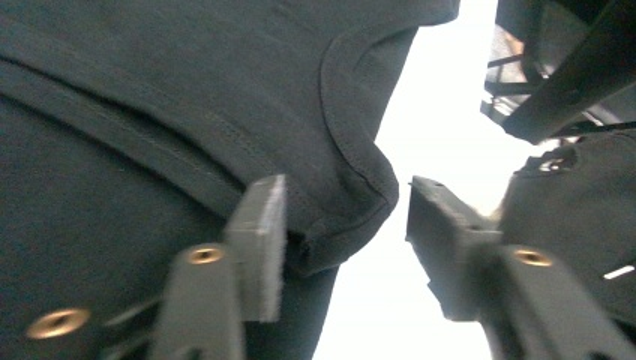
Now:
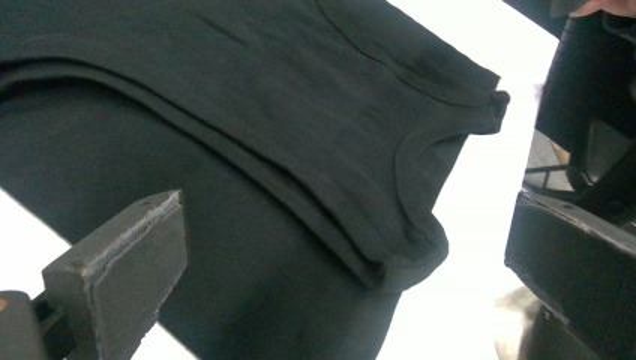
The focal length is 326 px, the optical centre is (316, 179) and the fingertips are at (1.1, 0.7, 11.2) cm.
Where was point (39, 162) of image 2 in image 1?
out of view
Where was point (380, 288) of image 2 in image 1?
[307, 268]
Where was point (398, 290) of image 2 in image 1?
[334, 264]
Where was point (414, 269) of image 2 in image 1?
[352, 231]
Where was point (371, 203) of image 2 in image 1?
[287, 142]
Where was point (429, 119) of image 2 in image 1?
[364, 11]
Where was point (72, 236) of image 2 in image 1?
out of view
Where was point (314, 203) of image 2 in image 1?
[200, 157]
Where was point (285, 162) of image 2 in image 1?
[144, 102]
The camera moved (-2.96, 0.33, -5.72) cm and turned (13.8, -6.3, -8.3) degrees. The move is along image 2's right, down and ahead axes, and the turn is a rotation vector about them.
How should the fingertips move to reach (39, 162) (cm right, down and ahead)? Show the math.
Same point in image 1: out of view, so can't triangulate
Depth by eye ≈ 14.8 cm
Right of the camera = (x − centre x) × depth / focal length = (39 − 316) × 14.8 / 326 = -12.6 cm
Down from the camera = (y − centre y) × depth / focal length = (162 − 179) × 14.8 / 326 = -0.8 cm
Offset = (right, down, depth) − fingertips = (-12.6, -0.8, 14.8) − (1.1, 0.7, 11.2) = (-13.7, -1.5, 3.6) cm
Between the fingers? no
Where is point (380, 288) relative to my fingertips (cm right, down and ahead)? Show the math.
Same point in image 1: (307, 268)
Lens distortion: small
Corrected for the turn = (307, 268) rotated by (-13.8, 6.3, 8.3) degrees = (324, 360)
Parallax in y = 360 − 288 = 72 px
Pixels from centre = 360 − 179 = 181 px
Depth = (focal length × move down − pixels from centre × move ahead) / parallax = (326 × 0.33 − 181 × (-5.72)) / 72 = (107.58 − (-1035.32)) / 72 = 1142.9 / 72 = 15.9 cm
Right of the camera = (x − centre x) × depth / focal length = (380 − 316) × 15.9 / 326 = 3.1 cm
Down from the camera = (y − centre y) × depth / focal length = (288 − 179) × 15.9 / 326 = 5.3 cm
Offset = (right, down, depth) − fingertips = (3.1, 5.3, 15.9) − (1.1, 0.7, 11.2) = (2.0, 4.6, 4.7) cm
Between the fingers? no
